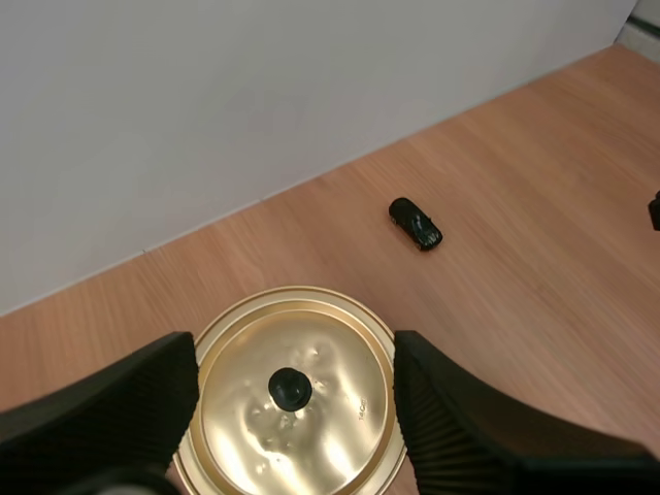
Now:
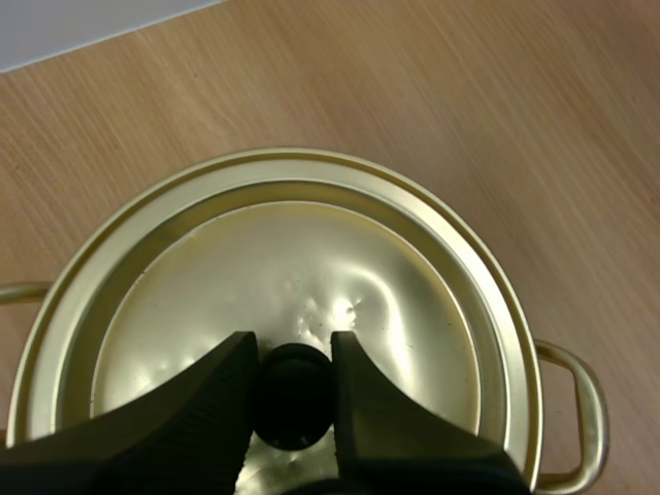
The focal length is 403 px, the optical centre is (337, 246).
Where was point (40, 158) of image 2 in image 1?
[162, 293]
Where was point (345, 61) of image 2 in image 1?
[330, 224]
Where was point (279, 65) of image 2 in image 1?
[291, 231]
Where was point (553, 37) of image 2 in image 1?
[462, 195]
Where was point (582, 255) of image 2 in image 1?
[489, 328]
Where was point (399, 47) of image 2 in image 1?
[362, 213]
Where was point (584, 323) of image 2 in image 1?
[493, 373]
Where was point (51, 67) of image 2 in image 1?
[170, 245]
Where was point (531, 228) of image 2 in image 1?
[452, 313]
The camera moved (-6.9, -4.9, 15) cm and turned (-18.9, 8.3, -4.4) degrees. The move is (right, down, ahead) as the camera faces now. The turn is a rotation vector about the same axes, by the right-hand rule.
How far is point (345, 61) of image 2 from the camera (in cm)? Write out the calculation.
Same point in image 1: (330, 224)
Lens distortion: small
With the camera's turn undone = (330, 224) rotated by (18.9, -8.3, 4.4) degrees = (275, 79)
Disparity in x = 275 - 345 = -70 px
Pixels from centre = 275 - 337 = -62 px
Depth = (focal length · move right - pixels from centre · move ahead) / disparity = (403 · (-6.9) - (-62) · 15) / (-70) = (-2780.7 - (-930)) / (-70) = -1850.7 / (-70) = 26.4 cm
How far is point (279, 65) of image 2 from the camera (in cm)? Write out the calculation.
Same point in image 1: (291, 231)
Lens distortion: small
With the camera's turn undone = (291, 231) rotated by (18.9, -8.3, 4.4) degrees = (231, 82)
Disparity in x = 231 - 279 = -48 px
Pixels from centre = 231 - 337 = -106 px
Depth = (focal length · move right - pixels from centre · move ahead) / disparity = (403 · (-6.9) - (-106) · 15) / (-48) = (-2780.7 - (-1590)) / (-48) = -1190.7 / (-48) = 24.8 cm
